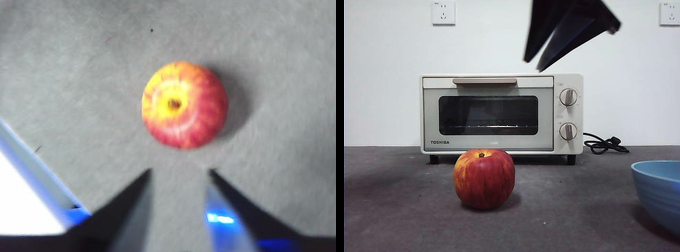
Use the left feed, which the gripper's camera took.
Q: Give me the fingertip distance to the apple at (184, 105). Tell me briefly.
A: roughly 12.1 cm
